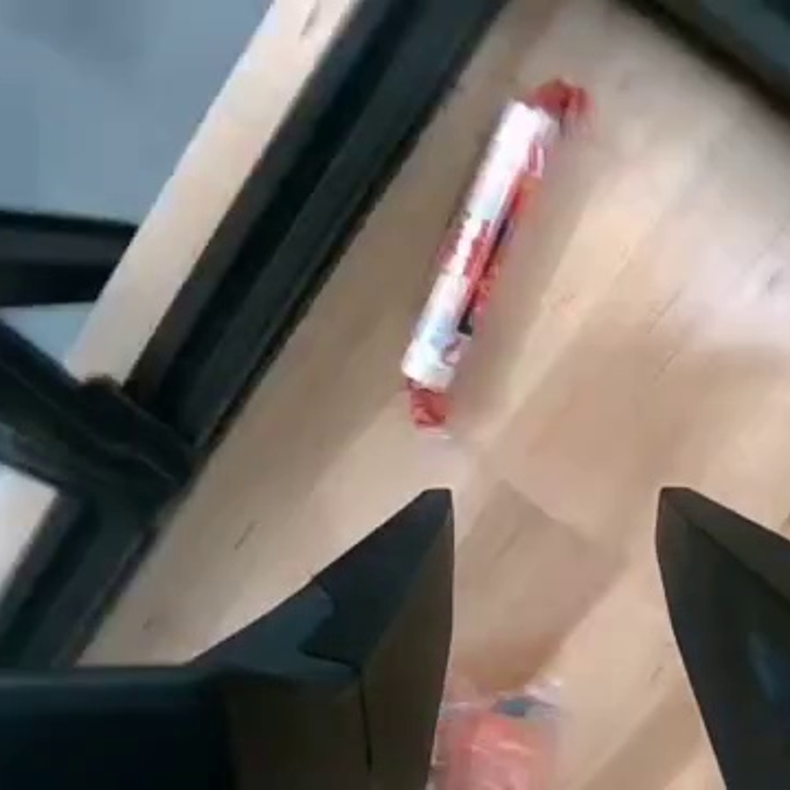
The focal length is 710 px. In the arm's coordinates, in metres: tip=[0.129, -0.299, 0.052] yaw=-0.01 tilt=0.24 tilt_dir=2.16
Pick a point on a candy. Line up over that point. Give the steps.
Candy: pixel (472, 244)
Spot straight below the gripper: (583, 434)
Error right in the picture ≈ -0.025 m
Error up in the picture ≈ 0.044 m
Picture right, in the arm's axes = (cos(yaw), sin(yaw)) = (cos(-0.01), sin(-0.01)) = (1.000, -0.010)
Picture up, in the arm's axes = (-sin(yaw), cos(yaw)) = (0.010, 1.000)
Move = error right · picture right + error up · picture up = -0.025 · (1.000, -0.010) + 0.044 · (0.010, 1.000) = (-0.025, 0.044) m
Goal = tip + move = (0.129, -0.299) + (-0.025, 0.044) = (0.104, -0.255) m
Length of the move = √((-0.025)² + 0.044²) = 0.051 m
Already lined up (within 0.02 m)? 0.051 ≥ 0.02, so no
